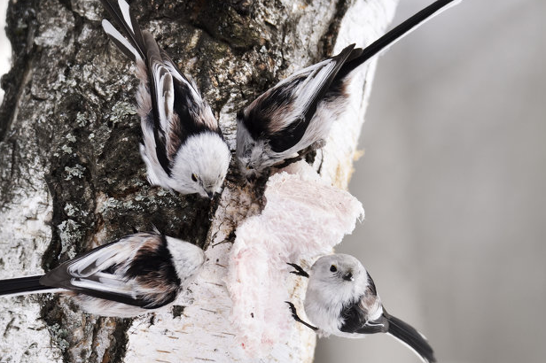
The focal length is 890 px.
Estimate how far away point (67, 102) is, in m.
0.443
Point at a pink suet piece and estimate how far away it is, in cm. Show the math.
Pixel: (278, 244)
Edges: (240, 342), (319, 176)
Apparent size = √((319 − 240)² + (342 − 176)²) = 184 px
True size ≈ 8.8 cm
Distance = focal length × true size ÷ apparent size = 890 × 8.8 ÷ 184 = 42.6 cm
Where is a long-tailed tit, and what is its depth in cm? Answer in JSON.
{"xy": [97, 278], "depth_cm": 38.8}
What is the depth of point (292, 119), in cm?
41.8
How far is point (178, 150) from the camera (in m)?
0.399
